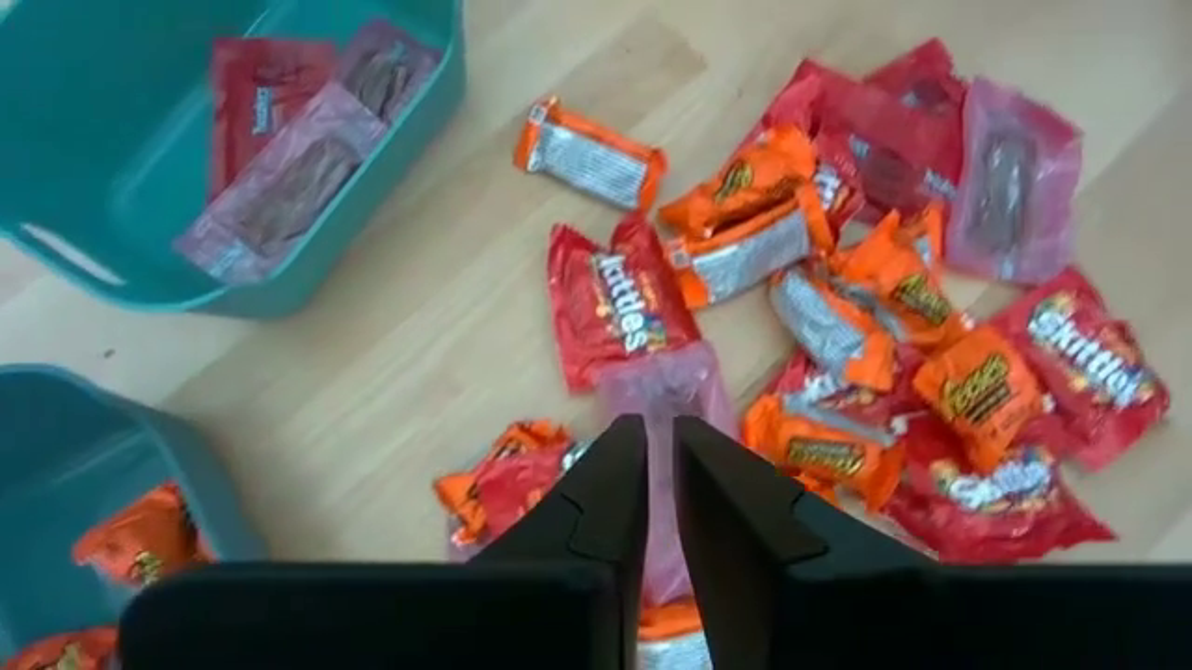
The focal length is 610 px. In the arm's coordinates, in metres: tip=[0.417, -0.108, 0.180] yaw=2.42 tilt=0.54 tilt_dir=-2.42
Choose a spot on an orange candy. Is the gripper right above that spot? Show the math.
Orange candy: at (975, 380)
Spot straight below the gripper: (596, 451)
Offset right in the picture: about 0.177 m
Offset up in the picture: about 0.030 m
Picture right, in the arm's axes = (cos(yaw), sin(yaw)) = (cos(2.42), sin(2.42)) = (-0.751, 0.661)
Picture up, in the arm's axes = (-sin(yaw), cos(yaw)) = (-0.661, -0.751)
Move = offset right * picture right + offset up * picture up = 0.177 * (-0.751, 0.661) + 0.030 * (-0.661, -0.751) = (-0.153, 0.094) m
Target = tip + move = (0.417, -0.108) + (-0.153, 0.094) = (0.264, -0.014) m
Distance to move = sqrt((-0.153)^2 + 0.094^2) = 0.180 m
Lined up (within 0.02 m)? 0.180 >= 0.02, so no
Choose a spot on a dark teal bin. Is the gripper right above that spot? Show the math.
Dark teal bin: at (105, 110)
Spot straight below the gripper: (596, 451)
Offset right in the picture: about -0.236 m
Offset up in the picture: about 0.160 m
Picture right, in the arm's axes = (cos(yaw), sin(yaw)) = (cos(2.42), sin(2.42)) = (-0.751, 0.661)
Picture up, in the arm's axes = (-sin(yaw), cos(yaw)) = (-0.661, -0.751)
Move = offset right * picture right + offset up * picture up = -0.236 * (-0.751, 0.661) + 0.160 * (-0.661, -0.751) = (0.071, -0.276) m
Target = tip + move = (0.417, -0.108) + (0.071, -0.276) = (0.488, -0.384) m
Distance to move = sqrt(0.071^2 + (-0.276)^2) = 0.285 m
Lined up (within 0.02 m)? 0.285 >= 0.02, so no
